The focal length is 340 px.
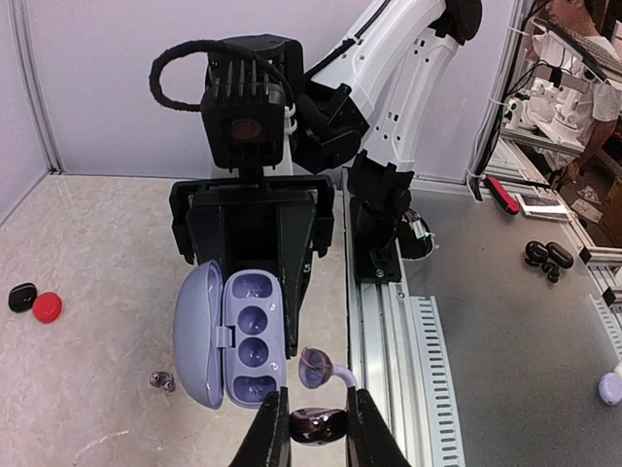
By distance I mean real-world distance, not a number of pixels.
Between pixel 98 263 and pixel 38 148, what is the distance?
457 mm

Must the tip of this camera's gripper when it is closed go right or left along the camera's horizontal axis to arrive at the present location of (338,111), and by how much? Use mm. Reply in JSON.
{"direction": "right", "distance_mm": 22}

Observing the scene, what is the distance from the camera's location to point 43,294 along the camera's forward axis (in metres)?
0.393

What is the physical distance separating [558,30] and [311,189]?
0.568 m

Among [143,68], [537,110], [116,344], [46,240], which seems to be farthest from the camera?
[537,110]

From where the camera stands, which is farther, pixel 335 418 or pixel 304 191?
pixel 304 191

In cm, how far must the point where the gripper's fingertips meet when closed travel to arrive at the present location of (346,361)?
32.1

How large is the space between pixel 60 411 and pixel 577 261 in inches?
35.23

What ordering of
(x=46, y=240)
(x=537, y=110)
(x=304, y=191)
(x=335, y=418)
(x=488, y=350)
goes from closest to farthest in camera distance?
(x=335, y=418) < (x=304, y=191) < (x=488, y=350) < (x=46, y=240) < (x=537, y=110)

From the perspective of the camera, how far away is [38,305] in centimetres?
37.8

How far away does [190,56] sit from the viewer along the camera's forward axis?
0.566m

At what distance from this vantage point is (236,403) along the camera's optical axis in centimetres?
13.1

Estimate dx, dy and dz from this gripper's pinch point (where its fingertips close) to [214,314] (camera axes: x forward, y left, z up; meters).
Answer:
(0.038, 0.041, 0.018)

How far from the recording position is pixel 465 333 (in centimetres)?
43.1

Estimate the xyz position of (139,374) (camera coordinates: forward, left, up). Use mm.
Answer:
(355, 208, -168)

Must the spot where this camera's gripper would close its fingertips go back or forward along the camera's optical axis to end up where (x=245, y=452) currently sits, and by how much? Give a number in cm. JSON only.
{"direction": "back", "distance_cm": 3.2}

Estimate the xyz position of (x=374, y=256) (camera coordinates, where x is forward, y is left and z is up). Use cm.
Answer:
(49.0, -9.0, -3.2)

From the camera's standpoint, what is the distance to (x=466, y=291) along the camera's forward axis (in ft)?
1.596

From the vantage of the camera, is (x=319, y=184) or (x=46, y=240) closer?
(x=319, y=184)

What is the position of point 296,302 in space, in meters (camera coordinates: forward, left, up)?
(0.161, 0.007, -0.032)

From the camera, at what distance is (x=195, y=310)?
12.4 centimetres

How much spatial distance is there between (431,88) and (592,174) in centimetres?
351.1

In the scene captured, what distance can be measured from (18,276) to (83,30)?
49.8cm

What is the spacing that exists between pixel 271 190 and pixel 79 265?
0.452 meters

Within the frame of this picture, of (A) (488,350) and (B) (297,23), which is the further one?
(B) (297,23)

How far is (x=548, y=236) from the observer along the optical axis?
60.2 centimetres

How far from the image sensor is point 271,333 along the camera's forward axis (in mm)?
142
